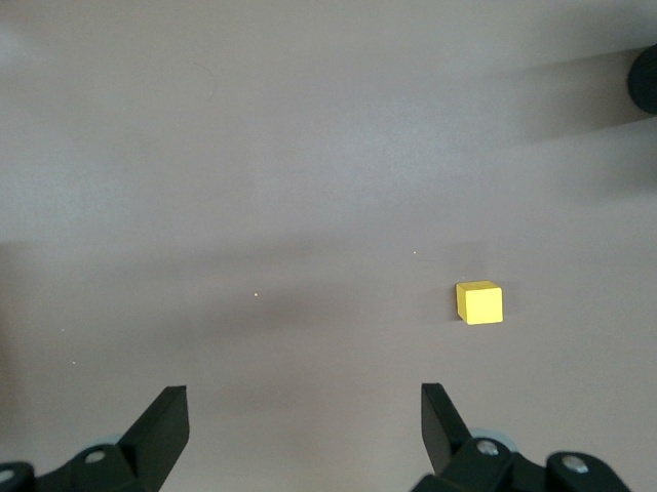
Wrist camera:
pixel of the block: (479,301)
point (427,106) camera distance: 55.9cm
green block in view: 0
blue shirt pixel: Not in this picture
